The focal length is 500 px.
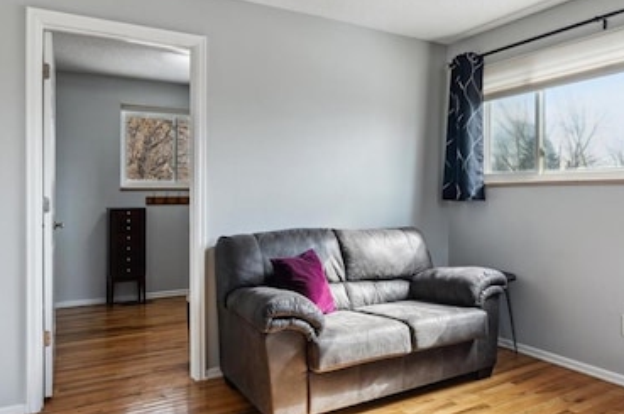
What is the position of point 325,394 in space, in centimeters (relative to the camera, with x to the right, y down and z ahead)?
(7, 95, 253)

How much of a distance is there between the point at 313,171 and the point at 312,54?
0.83 m

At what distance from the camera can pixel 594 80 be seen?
321 centimetres

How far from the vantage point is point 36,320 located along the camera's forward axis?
2.67 meters

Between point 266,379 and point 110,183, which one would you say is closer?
point 266,379

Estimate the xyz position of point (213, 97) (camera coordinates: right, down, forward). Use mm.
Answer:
(-621, -700, 3167)

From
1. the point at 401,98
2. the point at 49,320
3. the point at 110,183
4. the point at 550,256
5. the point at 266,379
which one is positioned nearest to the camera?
the point at 266,379

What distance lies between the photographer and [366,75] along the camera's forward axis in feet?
12.5

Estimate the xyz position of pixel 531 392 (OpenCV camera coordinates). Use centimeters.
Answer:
(129, 109, 291)

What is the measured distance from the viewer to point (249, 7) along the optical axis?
3284 millimetres

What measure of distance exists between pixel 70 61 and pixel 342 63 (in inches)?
111

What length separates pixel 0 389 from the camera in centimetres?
260

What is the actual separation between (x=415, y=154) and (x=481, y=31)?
1.09m

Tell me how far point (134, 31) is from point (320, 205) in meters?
1.65

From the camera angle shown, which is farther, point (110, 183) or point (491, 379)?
point (110, 183)

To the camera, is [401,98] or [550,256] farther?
[401,98]

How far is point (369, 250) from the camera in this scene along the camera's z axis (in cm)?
343

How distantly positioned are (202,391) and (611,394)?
239cm

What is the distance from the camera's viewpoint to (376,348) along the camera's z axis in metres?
2.56

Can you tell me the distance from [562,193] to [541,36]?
110 centimetres

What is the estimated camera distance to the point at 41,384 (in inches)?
106

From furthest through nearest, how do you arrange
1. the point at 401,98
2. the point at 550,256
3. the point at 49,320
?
the point at 401,98 → the point at 550,256 → the point at 49,320

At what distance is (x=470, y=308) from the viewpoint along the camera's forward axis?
119 inches
